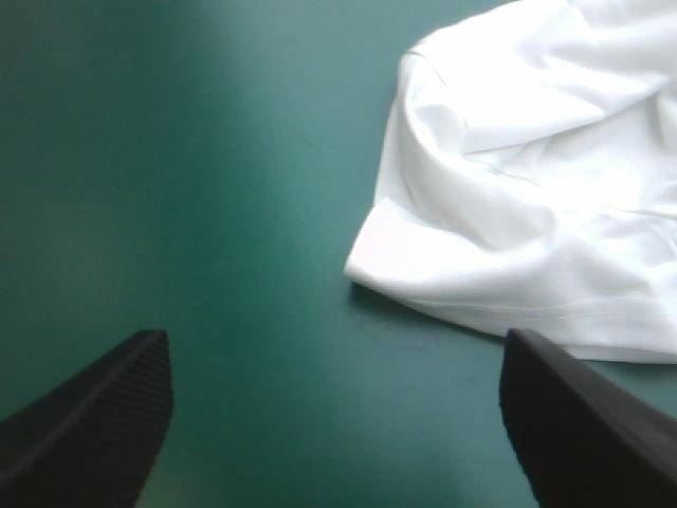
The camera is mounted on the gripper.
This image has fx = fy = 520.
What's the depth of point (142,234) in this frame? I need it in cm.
27.9 cm

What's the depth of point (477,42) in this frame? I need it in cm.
31.0 cm

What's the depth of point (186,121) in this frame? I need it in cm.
31.3 cm

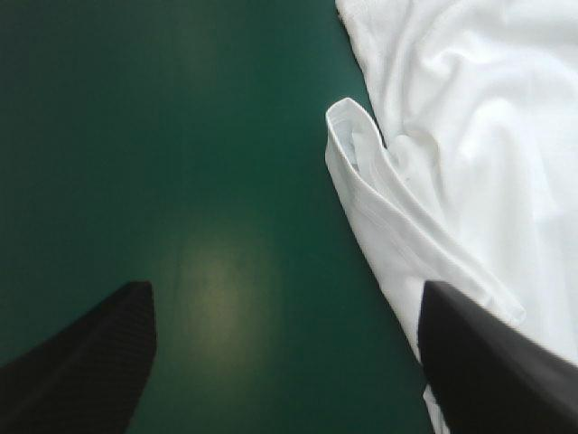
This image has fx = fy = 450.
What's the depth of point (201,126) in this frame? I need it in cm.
35.6 cm

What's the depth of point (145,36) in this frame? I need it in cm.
37.6 cm

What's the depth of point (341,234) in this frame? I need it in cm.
32.3 cm

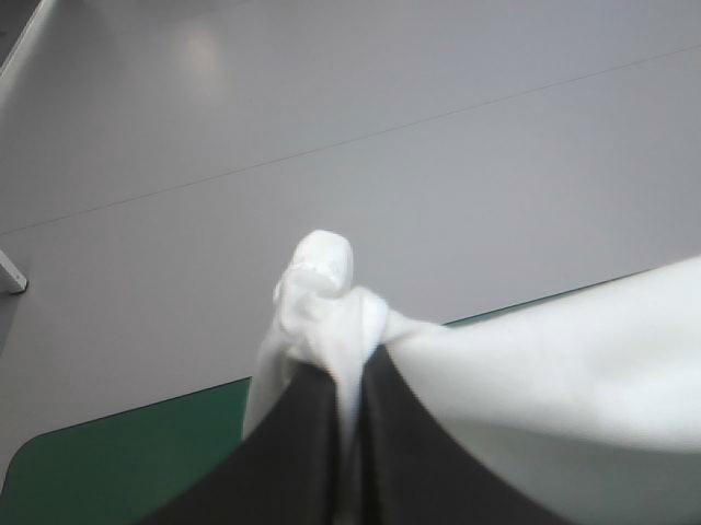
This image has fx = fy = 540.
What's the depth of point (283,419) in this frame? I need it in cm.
8.4 cm

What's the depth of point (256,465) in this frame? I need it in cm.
7.1 cm

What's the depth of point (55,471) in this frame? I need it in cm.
57.3 cm

